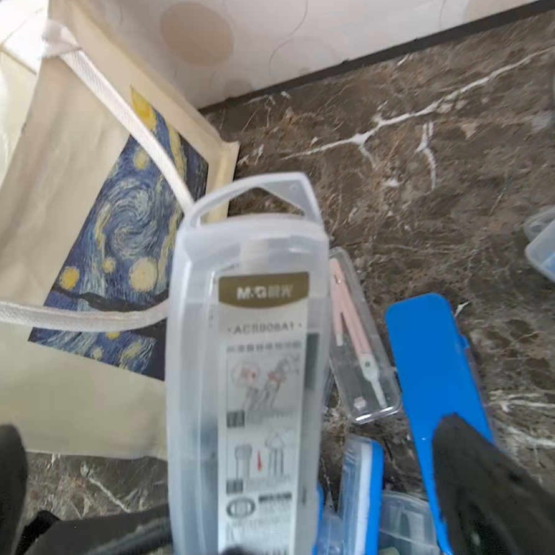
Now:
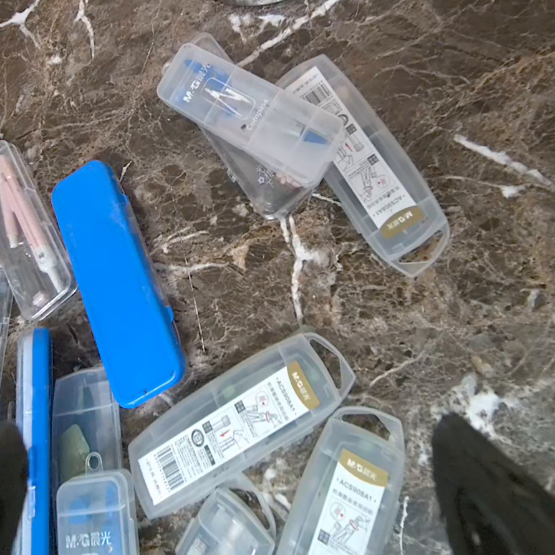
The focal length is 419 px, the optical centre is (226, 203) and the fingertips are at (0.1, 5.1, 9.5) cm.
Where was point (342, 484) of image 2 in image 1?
out of view
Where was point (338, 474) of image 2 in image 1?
out of view
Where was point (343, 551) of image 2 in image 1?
out of view
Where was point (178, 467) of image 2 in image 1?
out of view
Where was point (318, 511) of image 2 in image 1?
out of view
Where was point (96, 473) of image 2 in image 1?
out of view
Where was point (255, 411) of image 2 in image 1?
out of view
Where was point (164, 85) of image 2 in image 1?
[535, 247]
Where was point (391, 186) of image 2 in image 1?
out of view
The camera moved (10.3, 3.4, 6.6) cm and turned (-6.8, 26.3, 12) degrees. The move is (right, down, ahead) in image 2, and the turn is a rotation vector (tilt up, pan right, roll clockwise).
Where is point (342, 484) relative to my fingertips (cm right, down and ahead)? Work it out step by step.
Same point in image 1: out of view, so can't triangulate
Estimated depth ≈ 21.4 cm
Right of the camera ≈ 6.0 cm
Down from the camera ≈ 13.4 cm
From the fingertips = (right, down, depth) - fingertips = (6.0, 13.4, 21.4) - (0.1, 5.1, 9.5) = (5.9, 8.3, 11.9) cm
Is that point where the fingertips would close? no
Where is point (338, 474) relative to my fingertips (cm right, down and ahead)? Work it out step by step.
Same point in image 1: out of view, so can't triangulate
Estimated depth ≈ 21.6 cm
Right of the camera ≈ 5.8 cm
Down from the camera ≈ 13.0 cm
From the fingertips = (right, down, depth) - fingertips = (5.8, 13.0, 21.6) - (0.1, 5.1, 9.5) = (5.7, 7.9, 12.1) cm
Is that point where the fingertips would close? no
